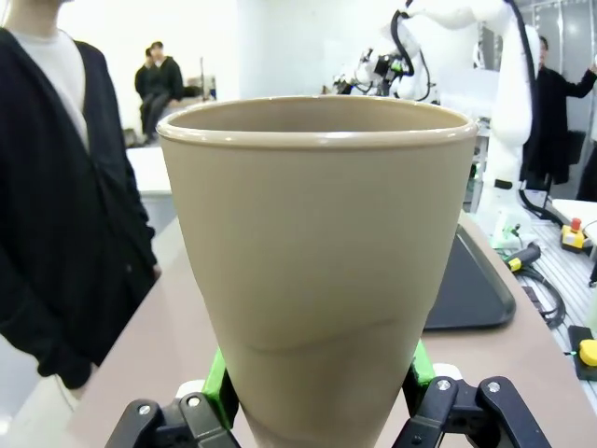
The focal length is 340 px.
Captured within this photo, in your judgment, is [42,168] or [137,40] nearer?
[42,168]

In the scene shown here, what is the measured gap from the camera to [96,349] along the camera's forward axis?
0.523 metres

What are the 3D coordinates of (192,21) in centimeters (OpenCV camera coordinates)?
(-135.2, -262.8, 359.1)

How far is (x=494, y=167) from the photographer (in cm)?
83.3

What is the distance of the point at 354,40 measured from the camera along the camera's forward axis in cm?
415.0

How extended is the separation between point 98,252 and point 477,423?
1.890 ft

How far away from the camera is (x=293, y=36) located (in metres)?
4.197

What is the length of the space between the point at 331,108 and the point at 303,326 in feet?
0.260

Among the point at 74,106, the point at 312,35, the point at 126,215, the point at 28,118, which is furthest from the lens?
the point at 312,35

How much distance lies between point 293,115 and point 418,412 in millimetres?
106

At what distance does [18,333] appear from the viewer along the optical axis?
1.251 feet

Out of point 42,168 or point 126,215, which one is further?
point 126,215

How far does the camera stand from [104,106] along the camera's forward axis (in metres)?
0.549

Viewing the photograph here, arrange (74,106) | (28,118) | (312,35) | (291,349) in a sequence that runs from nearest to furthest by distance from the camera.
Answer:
(291,349)
(28,118)
(74,106)
(312,35)

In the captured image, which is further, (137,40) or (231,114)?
(137,40)

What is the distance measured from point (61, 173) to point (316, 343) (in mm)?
521

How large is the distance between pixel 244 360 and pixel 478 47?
328.7cm

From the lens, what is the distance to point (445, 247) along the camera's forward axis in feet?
0.249

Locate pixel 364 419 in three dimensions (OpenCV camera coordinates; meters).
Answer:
(0.022, 0.065, 0.102)

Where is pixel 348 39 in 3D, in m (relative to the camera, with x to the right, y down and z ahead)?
(0.673, -2.602, 4.150)

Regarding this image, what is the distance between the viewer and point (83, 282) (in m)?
0.484

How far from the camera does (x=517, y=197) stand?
0.838 m

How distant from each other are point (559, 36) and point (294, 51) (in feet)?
11.236
